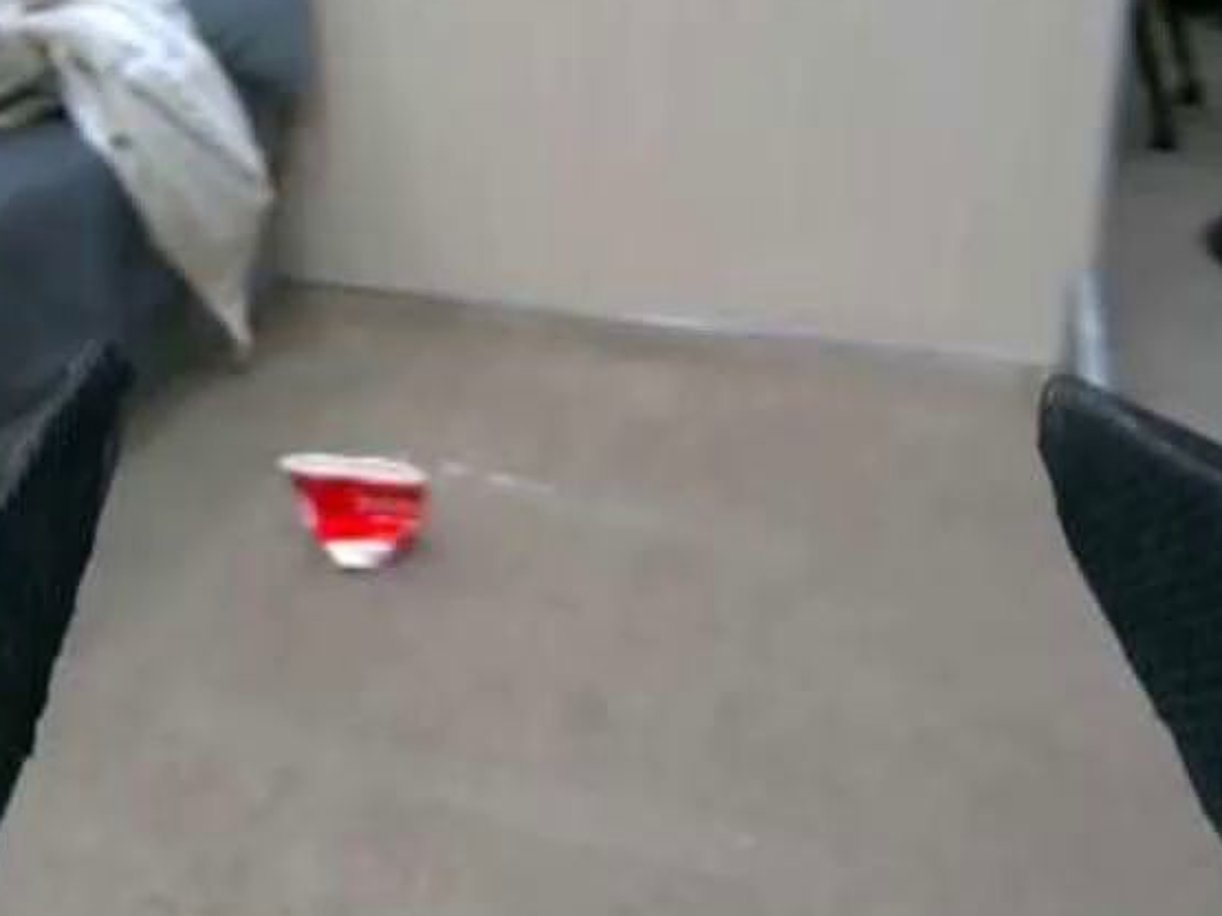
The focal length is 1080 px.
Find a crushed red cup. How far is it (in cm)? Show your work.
Location: (366, 507)
Edge pixels: (301, 508), (424, 517)
Span in pixels = √((424 - 301)² + (517 - 508)²) = 123 px
Actual span ≈ 13.1 cm
Distance from the camera = focal length · actual span / span in pixels = 1080 · 13.1 / 123 = 115.0 cm
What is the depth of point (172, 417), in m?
1.398
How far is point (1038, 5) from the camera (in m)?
1.295
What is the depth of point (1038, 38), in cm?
130.6
